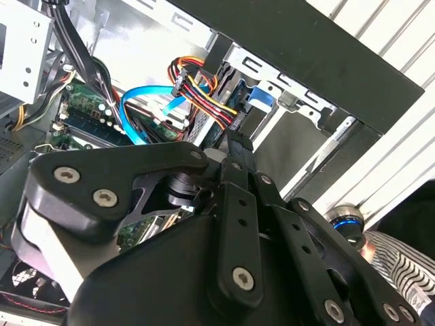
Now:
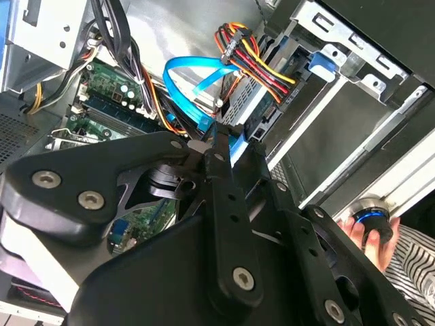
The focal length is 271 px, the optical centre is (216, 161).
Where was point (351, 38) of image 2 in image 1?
[279, 77]
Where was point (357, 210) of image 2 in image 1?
[334, 217]
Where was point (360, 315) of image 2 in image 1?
on the gripper
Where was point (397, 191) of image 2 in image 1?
[371, 200]
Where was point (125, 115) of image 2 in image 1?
[103, 131]
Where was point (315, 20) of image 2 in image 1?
[244, 63]
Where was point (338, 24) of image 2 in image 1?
[266, 65]
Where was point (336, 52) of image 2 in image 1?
[271, 87]
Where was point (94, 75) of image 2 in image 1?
[73, 95]
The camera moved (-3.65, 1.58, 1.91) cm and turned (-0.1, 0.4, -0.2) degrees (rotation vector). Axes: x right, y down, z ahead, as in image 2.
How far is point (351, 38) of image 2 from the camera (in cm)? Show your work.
In image 1: (279, 77)
Lens distortion: small
With the camera's turn undone = (279, 77) rotated by (0.1, -0.4, 0.2) degrees = (277, 77)
Shift in x = 277 - 351 = -74 px
Pixels from centre = 277 - 216 = 61 px
Depth = (focal length × move right - pixels from centre × move ahead) / shift = (271 × (-3.65) - 61 × 1.91) / (-74) = (-989.15 - 116.51) / (-74) = -1105.66 / (-74) = 14.9 cm
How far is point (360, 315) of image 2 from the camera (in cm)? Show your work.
In image 1: it moves with the camera, so can't triangulate
Depth by eye ≈ 8.4 cm
